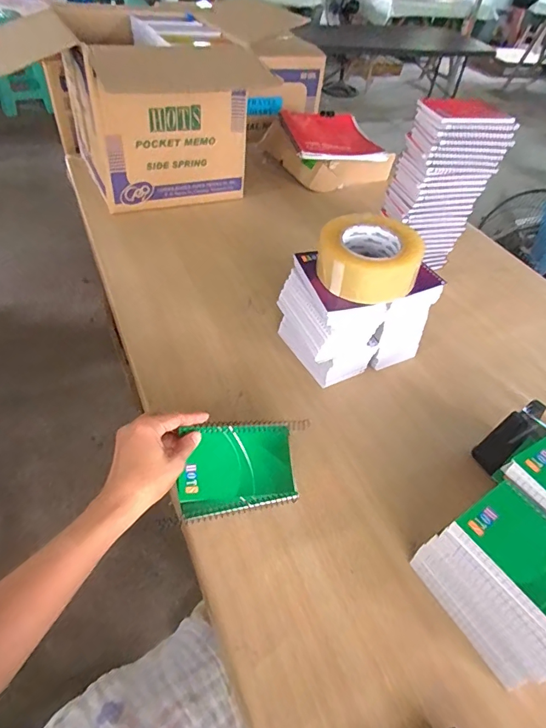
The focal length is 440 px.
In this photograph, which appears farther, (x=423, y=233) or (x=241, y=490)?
(x=423, y=233)

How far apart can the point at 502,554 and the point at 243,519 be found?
0.837 ft

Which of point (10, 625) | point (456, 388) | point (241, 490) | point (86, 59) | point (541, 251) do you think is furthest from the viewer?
point (541, 251)

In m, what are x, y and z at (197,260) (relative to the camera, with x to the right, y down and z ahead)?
(-0.146, -0.200, 0.849)

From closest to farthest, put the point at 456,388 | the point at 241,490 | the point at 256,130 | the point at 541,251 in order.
the point at 241,490, the point at 456,388, the point at 541,251, the point at 256,130

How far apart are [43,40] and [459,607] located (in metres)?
1.19

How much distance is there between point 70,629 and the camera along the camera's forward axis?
1212 mm

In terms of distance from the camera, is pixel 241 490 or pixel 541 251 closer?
pixel 241 490

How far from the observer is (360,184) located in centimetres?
120.8

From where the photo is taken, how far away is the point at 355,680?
395 mm

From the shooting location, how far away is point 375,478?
0.56 meters

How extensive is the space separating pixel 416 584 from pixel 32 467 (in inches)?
61.17

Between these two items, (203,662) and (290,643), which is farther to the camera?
(203,662)

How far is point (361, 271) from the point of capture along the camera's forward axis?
0.55 metres

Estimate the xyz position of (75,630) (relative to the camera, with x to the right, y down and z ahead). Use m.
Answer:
(-0.546, 0.737, 1.214)

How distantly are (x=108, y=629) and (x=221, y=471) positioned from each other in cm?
103.7

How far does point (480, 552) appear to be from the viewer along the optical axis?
0.37 metres

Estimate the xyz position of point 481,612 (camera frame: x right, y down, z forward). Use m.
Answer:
(0.186, 0.222, 0.393)

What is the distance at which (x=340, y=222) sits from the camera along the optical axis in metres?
0.60

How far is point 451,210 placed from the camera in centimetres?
81.4

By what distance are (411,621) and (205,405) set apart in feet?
1.12

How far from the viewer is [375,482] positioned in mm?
551

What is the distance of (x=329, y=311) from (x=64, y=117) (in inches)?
41.22
